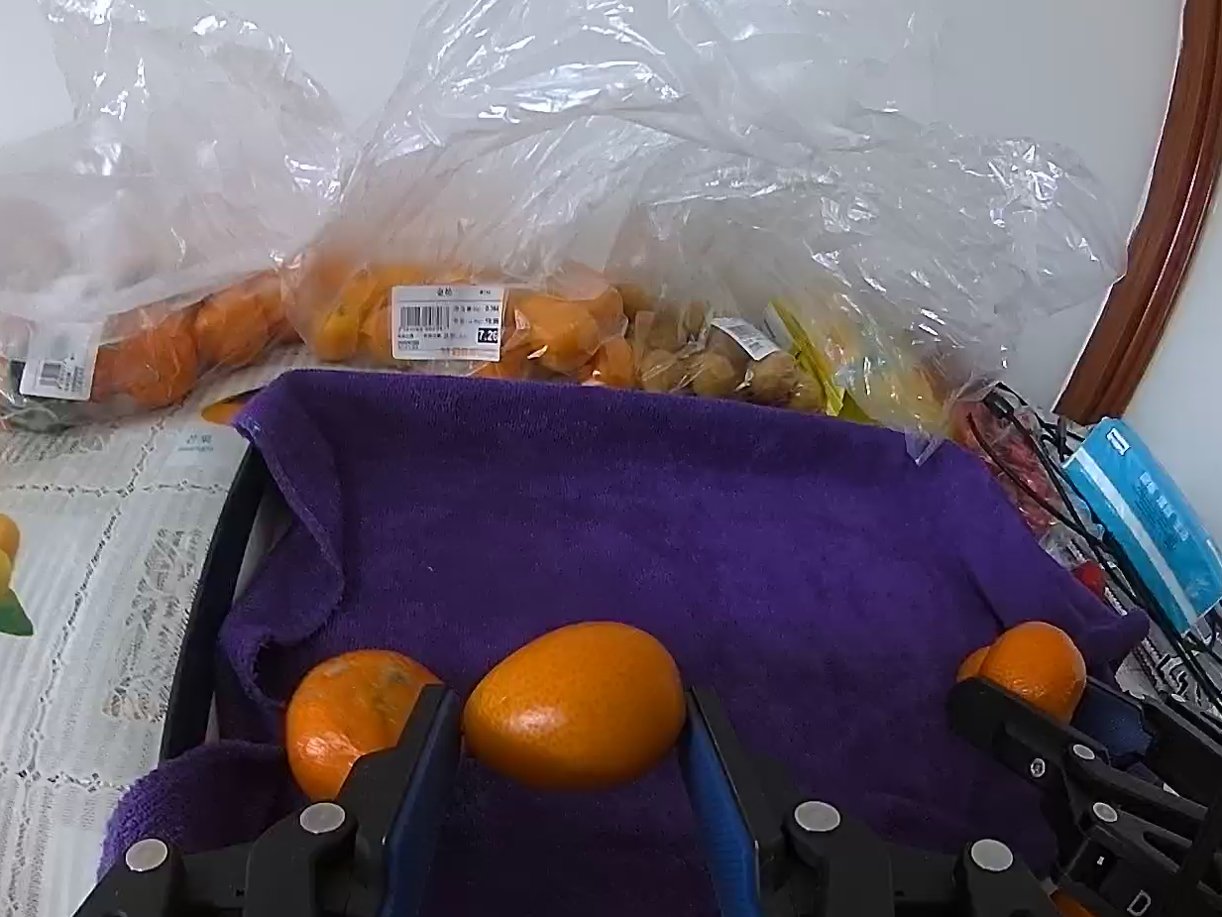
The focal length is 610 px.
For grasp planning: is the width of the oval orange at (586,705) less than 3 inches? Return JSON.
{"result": true}
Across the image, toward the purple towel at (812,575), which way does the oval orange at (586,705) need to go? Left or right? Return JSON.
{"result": "right"}
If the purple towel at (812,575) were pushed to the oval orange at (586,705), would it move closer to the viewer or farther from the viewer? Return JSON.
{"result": "closer"}
